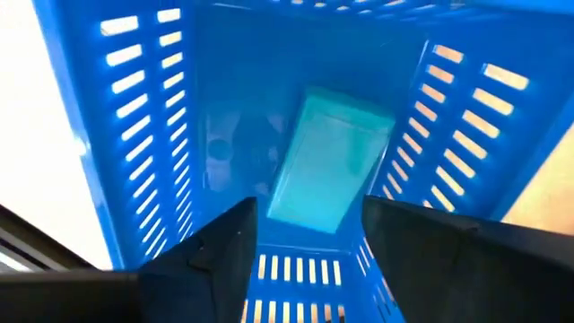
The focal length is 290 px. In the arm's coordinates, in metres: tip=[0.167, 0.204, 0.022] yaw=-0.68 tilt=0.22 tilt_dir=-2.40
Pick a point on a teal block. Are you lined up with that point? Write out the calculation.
Teal block: pixel (327, 161)
Spot straight below the gripper: (312, 182)
Error right in the picture ≈ 0.005 m
Error up in the picture ≈ 0.011 m
Picture right, in the arm's axes = (cos(yaw), sin(yaw)) = (cos(-0.68), sin(-0.68)) = (0.778, -0.629)
Picture up, in the arm's axes = (-sin(yaw), cos(yaw)) = (0.629, 0.778)
Move = error right * picture right + error up * picture up = 0.005 * (0.778, -0.629) + 0.011 * (0.629, 0.778) = (0.011, 0.005) m
Goal = tip + move = (0.167, 0.204) + (0.011, 0.005) = (0.178, 0.209) m
Distance to move = sqrt(0.011^2 + 0.005^2) = 0.012 m
Lined up (within 0.02 m)? 0.012 < 0.02, so yes
